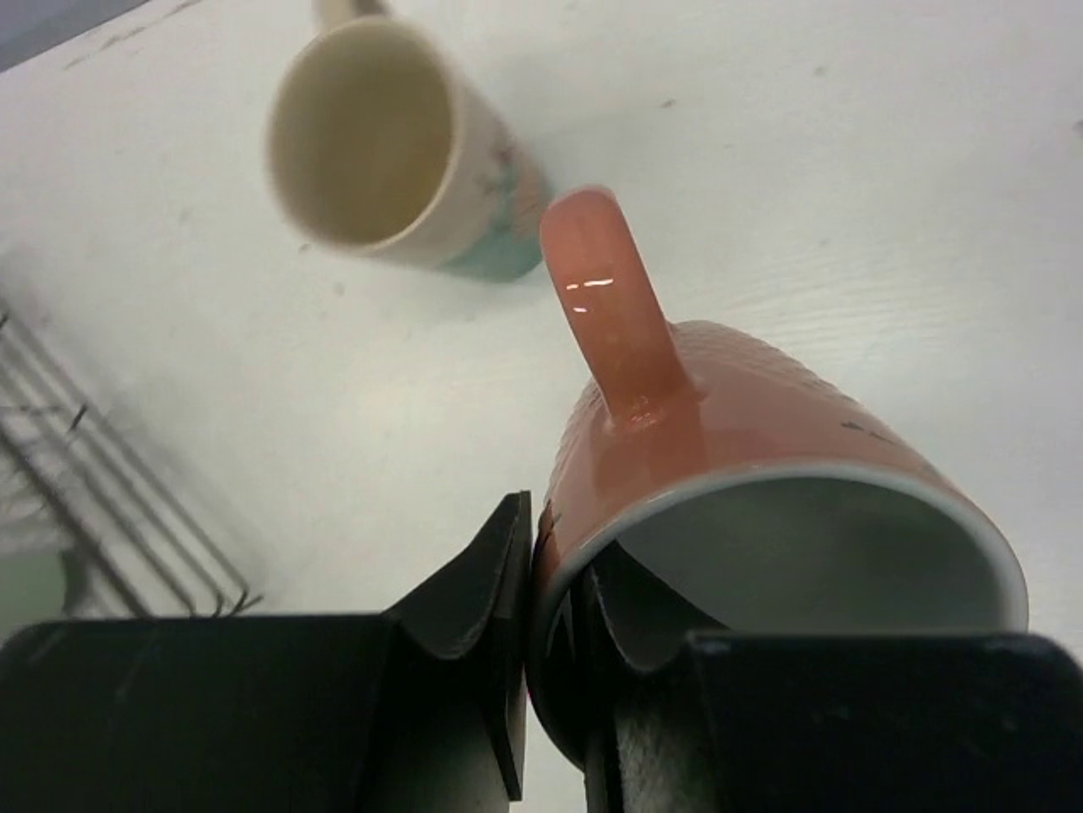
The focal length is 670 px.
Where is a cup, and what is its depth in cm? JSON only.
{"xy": [393, 161], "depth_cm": 32.6}
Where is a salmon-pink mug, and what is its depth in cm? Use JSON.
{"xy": [824, 546], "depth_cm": 15.5}
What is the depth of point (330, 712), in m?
0.03
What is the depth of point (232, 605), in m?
0.46
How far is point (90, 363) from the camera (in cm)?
50.0
